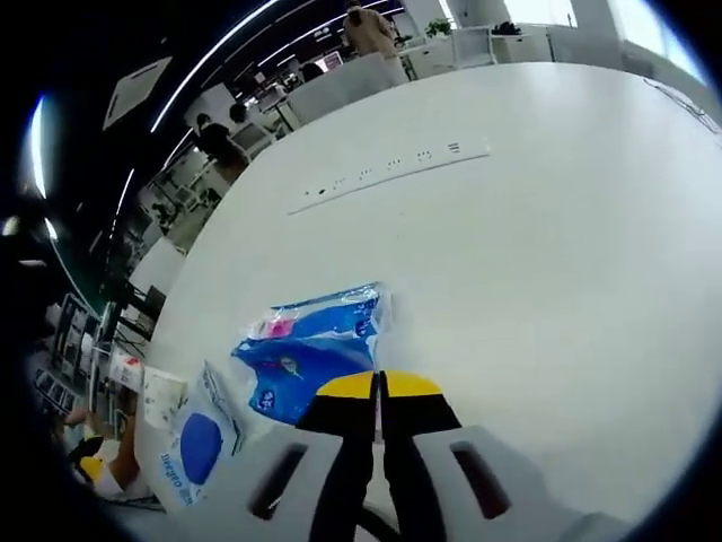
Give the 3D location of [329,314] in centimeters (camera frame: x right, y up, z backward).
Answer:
(-2.8, -3.4, -15.9)

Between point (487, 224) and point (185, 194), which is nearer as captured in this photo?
point (487, 224)

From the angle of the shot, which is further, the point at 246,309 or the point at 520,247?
the point at 246,309

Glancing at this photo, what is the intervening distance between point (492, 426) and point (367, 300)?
0.116 m

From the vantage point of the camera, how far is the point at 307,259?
0.853 feet

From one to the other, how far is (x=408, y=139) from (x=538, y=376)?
0.352 m

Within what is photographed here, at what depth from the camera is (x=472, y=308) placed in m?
0.151

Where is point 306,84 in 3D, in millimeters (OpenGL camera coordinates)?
(-267, 744, -748)

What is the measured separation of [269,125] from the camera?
218.5 cm

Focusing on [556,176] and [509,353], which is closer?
[509,353]

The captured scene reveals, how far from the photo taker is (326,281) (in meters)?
0.226

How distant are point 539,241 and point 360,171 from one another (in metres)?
0.260

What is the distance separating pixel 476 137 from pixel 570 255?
0.216m

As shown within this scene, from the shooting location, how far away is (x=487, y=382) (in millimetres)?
118

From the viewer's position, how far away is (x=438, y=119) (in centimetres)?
34.8

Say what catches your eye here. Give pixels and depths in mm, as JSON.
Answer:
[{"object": "table", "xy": [564, 227], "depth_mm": 147}, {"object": "pouch", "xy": [309, 348], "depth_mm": 144}]

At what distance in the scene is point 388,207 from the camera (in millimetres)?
253

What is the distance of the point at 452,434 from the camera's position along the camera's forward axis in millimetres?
56
